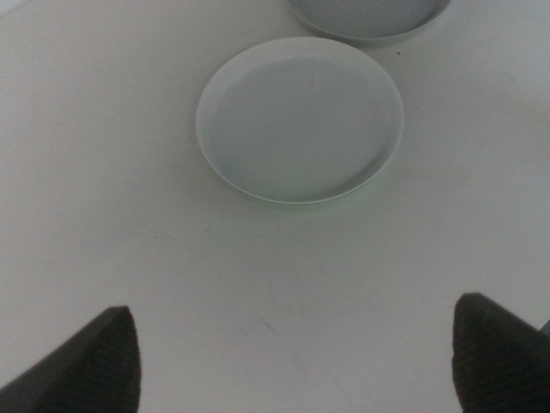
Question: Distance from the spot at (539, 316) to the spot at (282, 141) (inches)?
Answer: 10.3

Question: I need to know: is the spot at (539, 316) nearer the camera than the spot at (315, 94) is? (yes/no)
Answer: Yes.

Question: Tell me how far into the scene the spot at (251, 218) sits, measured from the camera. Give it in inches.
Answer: 18.1

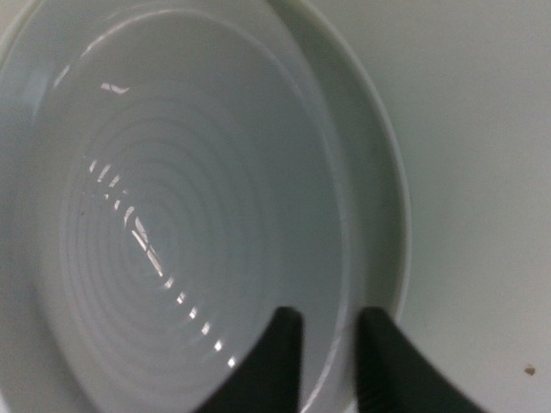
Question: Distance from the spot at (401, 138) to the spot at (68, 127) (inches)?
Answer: 5.4

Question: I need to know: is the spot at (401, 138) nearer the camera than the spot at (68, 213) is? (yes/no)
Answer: Yes.

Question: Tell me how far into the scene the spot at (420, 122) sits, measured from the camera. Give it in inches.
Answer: 6.5

